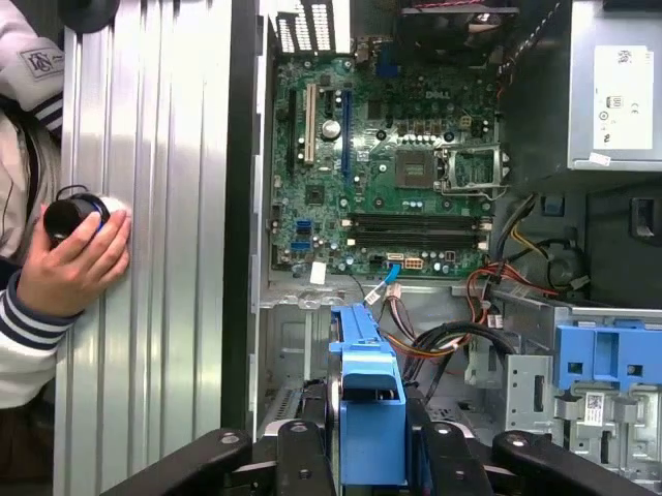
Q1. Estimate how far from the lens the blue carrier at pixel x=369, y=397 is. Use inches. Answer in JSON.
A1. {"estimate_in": 5.4}

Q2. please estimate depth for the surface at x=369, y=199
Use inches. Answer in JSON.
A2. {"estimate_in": 17.9}

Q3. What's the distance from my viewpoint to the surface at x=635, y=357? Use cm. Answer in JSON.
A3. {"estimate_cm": 29.4}

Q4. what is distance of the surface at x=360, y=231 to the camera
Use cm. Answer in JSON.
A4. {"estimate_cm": 45.0}

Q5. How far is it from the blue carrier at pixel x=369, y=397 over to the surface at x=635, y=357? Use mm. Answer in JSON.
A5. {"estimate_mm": 263}

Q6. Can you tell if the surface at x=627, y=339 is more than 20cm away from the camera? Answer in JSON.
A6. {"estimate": true}

